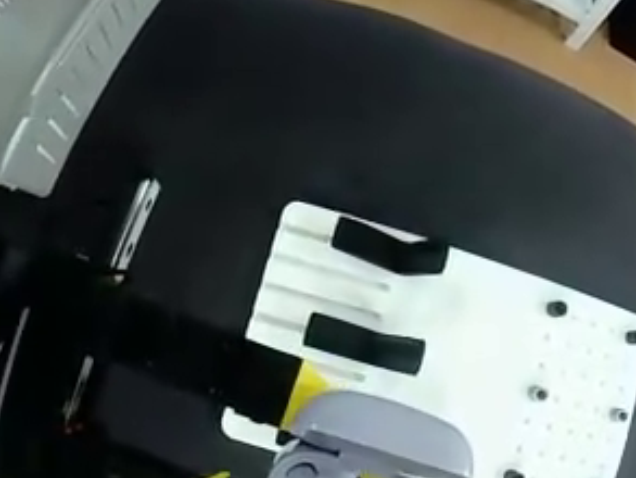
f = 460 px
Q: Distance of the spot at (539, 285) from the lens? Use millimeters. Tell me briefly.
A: Estimated at 297 millimeters.
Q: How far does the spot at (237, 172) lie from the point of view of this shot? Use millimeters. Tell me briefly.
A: It's roughly 315 millimeters from the lens.
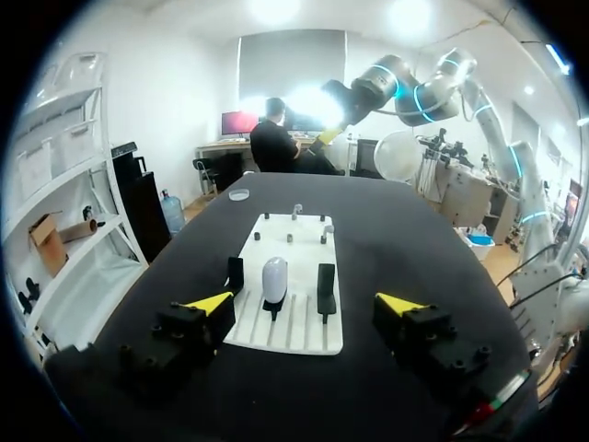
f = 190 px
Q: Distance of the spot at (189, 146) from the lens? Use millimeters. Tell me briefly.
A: Estimated at 2019 millimeters.
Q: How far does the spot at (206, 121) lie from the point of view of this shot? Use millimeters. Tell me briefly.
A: It's roughly 2217 millimeters from the lens.
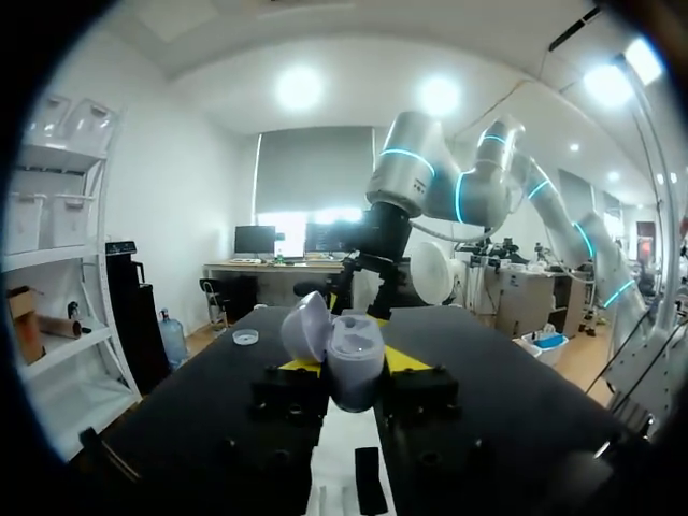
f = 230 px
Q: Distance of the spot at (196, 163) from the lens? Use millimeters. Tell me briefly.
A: Estimated at 1855 millimeters.
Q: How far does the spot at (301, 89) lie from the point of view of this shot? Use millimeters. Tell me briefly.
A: It's roughly 1808 millimeters from the lens.
